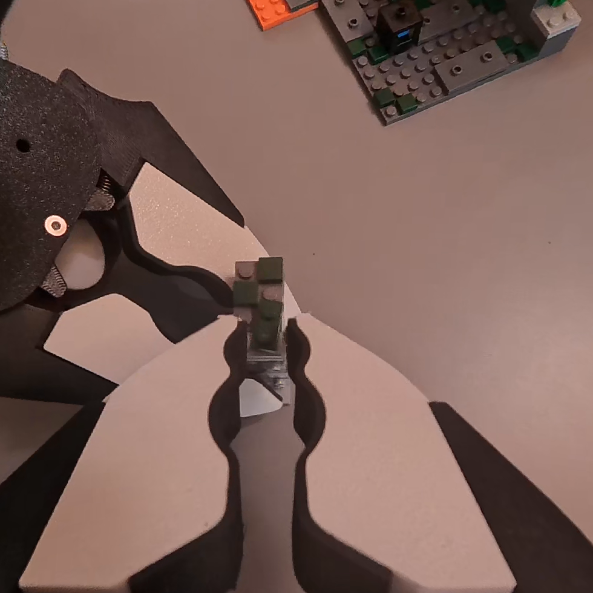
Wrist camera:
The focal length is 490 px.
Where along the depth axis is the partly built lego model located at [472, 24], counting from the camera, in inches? 10.6
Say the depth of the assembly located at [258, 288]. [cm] 15.8
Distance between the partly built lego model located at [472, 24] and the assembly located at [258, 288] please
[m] 0.197
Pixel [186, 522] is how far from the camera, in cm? 6.7
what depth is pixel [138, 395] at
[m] 0.093
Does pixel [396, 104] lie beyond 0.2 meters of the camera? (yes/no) yes
